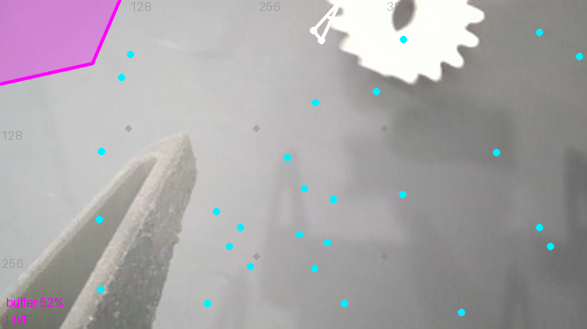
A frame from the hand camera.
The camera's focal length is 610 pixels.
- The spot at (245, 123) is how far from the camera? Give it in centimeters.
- approximately 23.5 cm
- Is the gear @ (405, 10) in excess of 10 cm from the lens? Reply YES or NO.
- YES
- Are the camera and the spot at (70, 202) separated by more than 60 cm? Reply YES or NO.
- NO
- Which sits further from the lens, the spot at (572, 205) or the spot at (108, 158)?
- the spot at (108, 158)
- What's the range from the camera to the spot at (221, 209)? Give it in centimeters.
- approximately 23.9 cm
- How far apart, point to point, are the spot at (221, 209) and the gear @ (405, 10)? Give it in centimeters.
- approximately 10.2 cm
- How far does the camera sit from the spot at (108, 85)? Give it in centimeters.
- approximately 24.6 cm
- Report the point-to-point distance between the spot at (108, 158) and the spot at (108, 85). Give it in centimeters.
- approximately 2.8 cm
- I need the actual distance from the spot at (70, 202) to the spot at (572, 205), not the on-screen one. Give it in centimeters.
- approximately 19.2 cm
